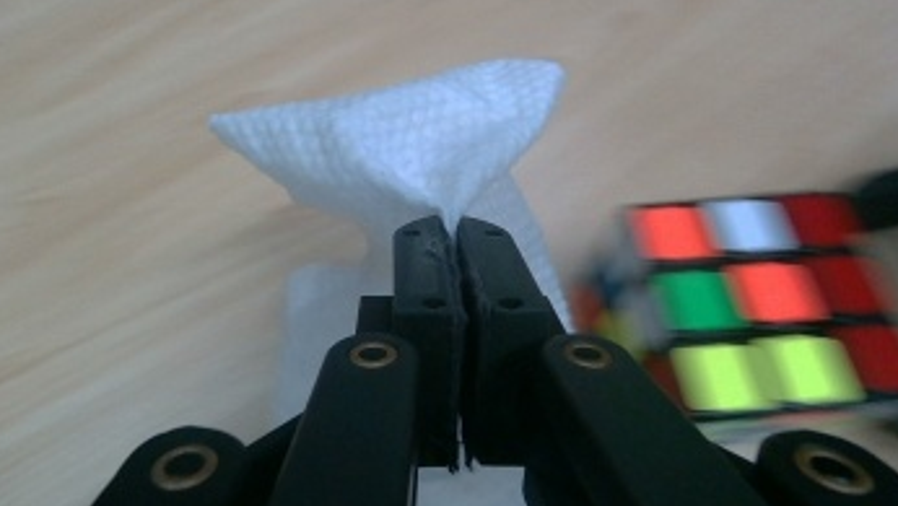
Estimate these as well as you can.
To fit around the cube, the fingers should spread 2 cm.
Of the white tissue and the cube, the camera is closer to the white tissue.
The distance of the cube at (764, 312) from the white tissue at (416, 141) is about 9 cm.
